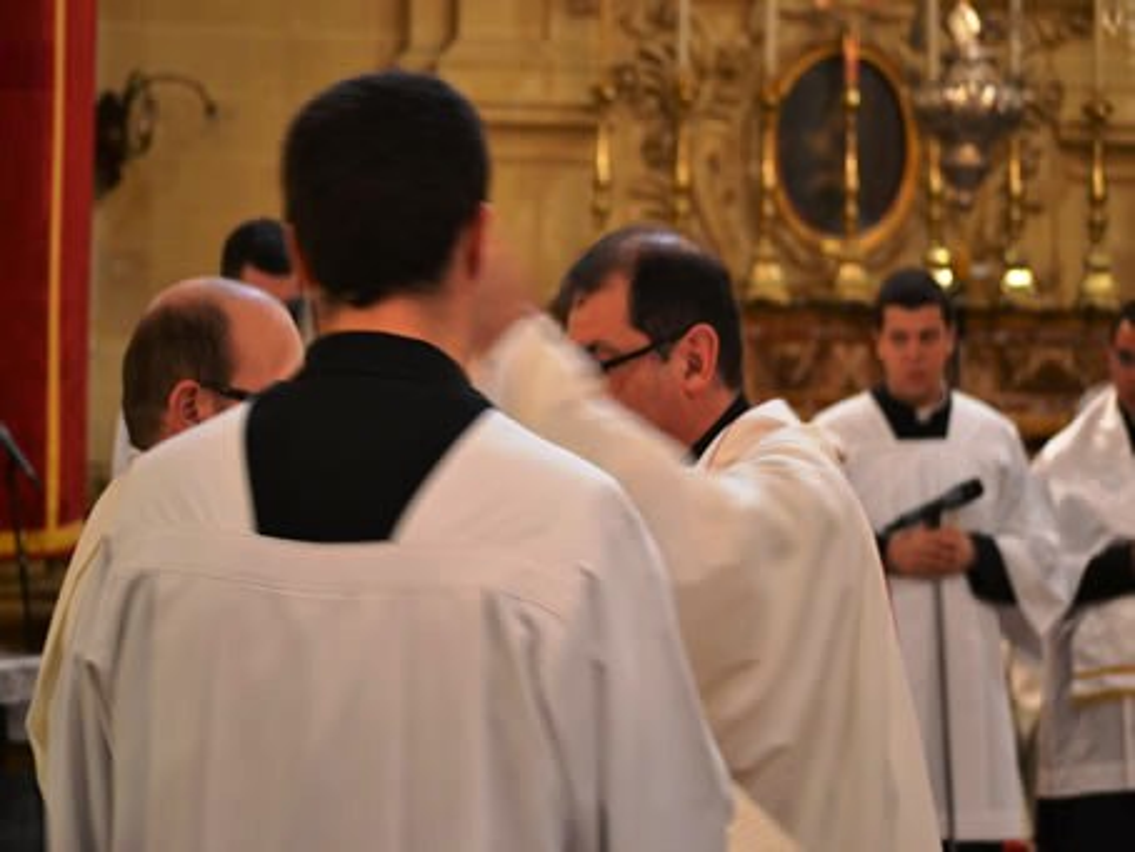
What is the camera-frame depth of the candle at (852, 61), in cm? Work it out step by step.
Edge pixels: (851, 30), (851, 86)
Physical size across the line of sight ≈ 26.3 cm
Size in the image = 86 - 30 = 56 px
Focal length ≈ 2130 px
Distance from the camera = focal length * physical size / size in the image = 2130 * 26.3 / 56 = 1000.3 cm
